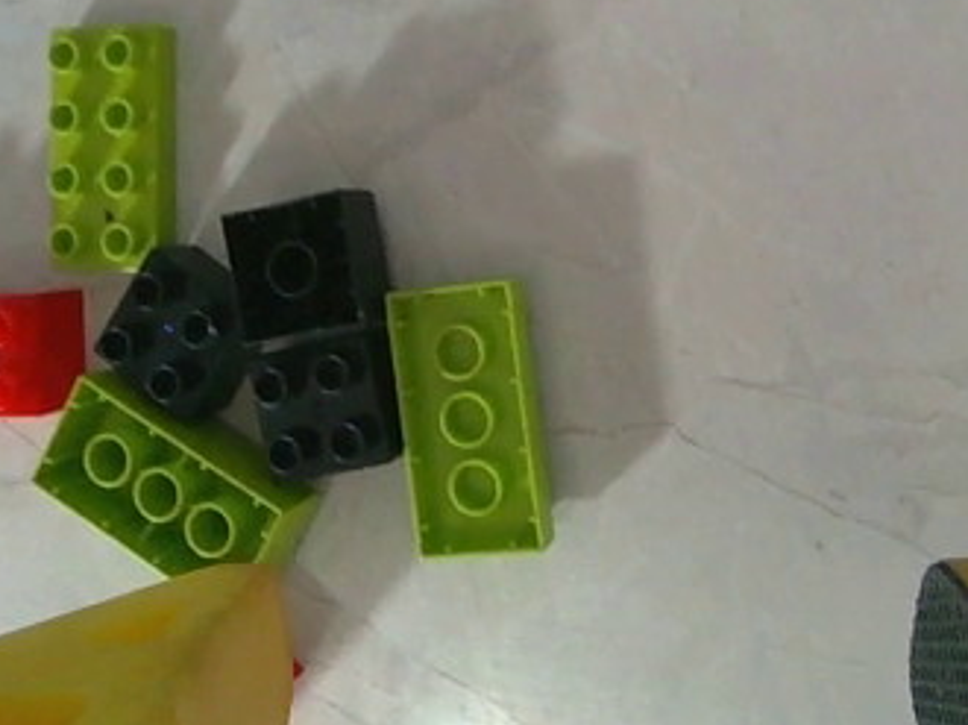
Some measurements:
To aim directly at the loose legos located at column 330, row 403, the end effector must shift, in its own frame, down.
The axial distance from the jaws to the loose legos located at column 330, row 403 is 15.3 cm.
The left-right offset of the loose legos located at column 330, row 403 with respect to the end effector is 6.2 cm left.
